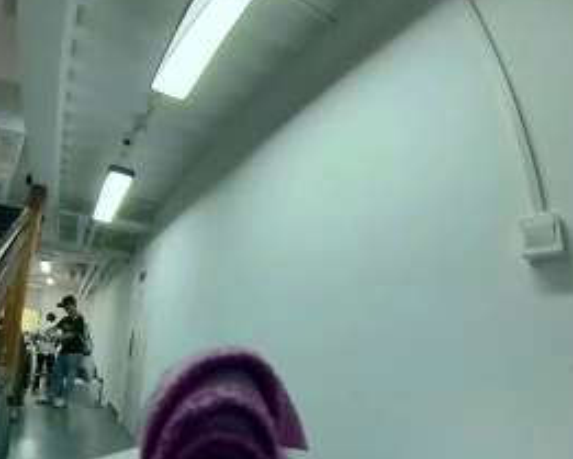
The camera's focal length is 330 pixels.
What's the distance to pixel <361, 115> from the camera position? Answer in metres. 1.22
What's the distance to pixel <249, 229> from the camera position? Answer in metres. 1.69
What's the distance to pixel <354, 36> from the camera position? Answer in metres. 1.36
What's the distance to pixel <36, 168> from the camera position? Answer in metres. 2.21
What's the distance to pixel <167, 38> from the camera position? Answer in metres. 1.58
